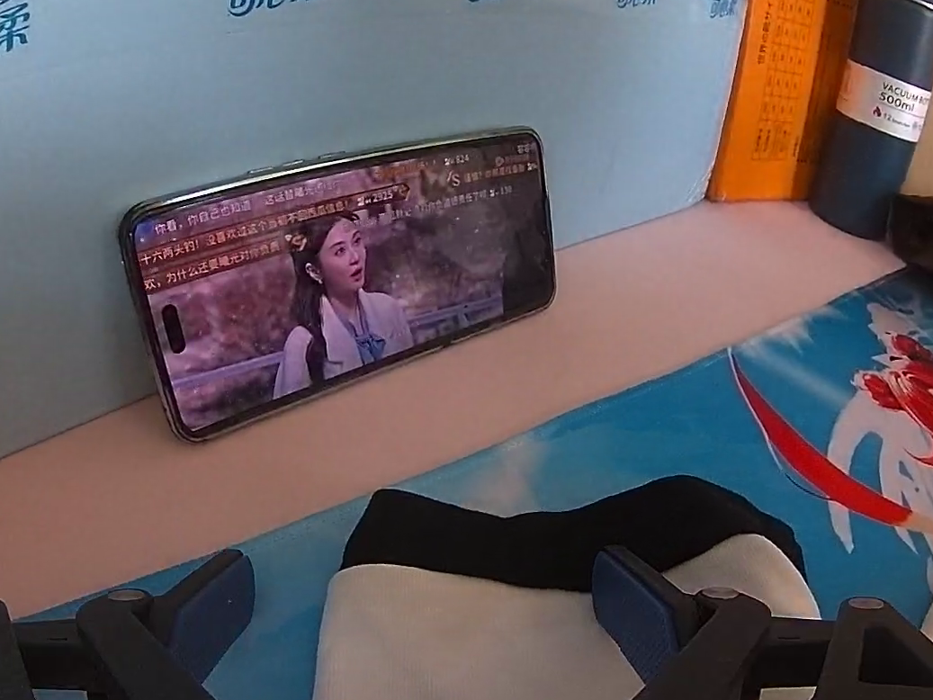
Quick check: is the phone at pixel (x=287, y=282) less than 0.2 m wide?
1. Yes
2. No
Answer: 1
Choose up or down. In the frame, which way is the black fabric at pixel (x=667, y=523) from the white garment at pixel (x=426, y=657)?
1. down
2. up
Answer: 2
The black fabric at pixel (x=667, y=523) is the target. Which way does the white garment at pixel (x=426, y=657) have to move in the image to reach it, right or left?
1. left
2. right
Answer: 2
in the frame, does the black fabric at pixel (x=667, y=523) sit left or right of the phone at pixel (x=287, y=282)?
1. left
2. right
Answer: 2
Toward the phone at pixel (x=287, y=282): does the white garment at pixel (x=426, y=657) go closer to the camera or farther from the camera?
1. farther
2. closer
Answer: 1
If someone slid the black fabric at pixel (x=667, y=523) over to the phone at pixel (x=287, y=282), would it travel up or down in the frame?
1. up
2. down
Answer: 1
